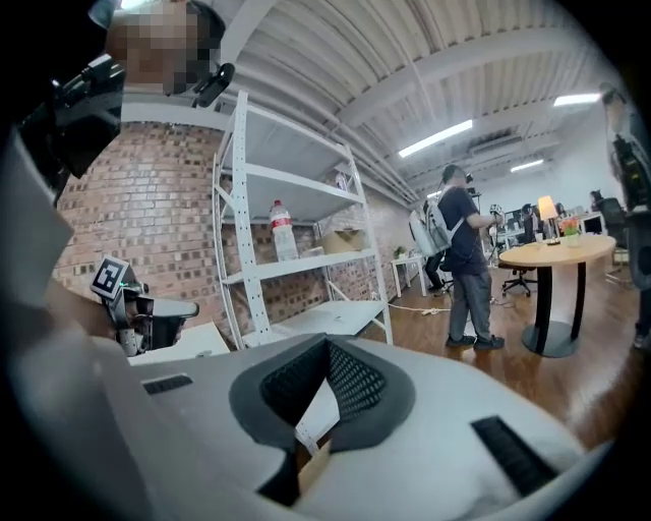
1. So is the bottle further from the camera than 100 centimetres, would you say? Not visible? Then just say 'None'.
No.
2. Where along the depth axis is pixel (227, 176), counting from the camera? Roughly is fine.
104 centimetres.
